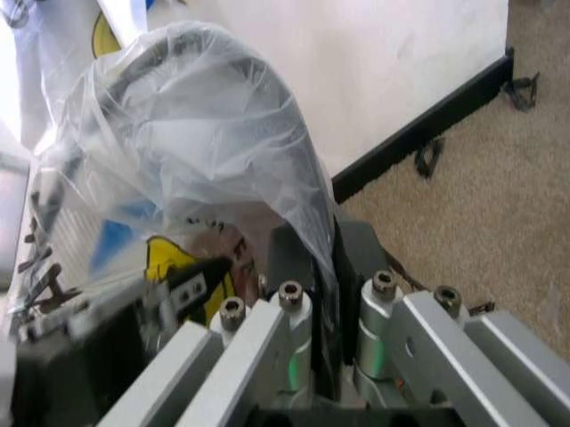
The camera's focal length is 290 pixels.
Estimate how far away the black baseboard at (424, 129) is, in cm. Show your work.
Real size ≈ 4.6 cm
Opposite edges: (416, 118), (431, 139)
Size in the image = √((431 - 416)² + (139 - 118)²) = 26 px
Depth = focal length × real size / size in the image = 290 × 4.6 / 26 = 51.3 cm
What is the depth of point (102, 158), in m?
0.154
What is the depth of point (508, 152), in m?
0.462
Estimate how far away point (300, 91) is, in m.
0.444
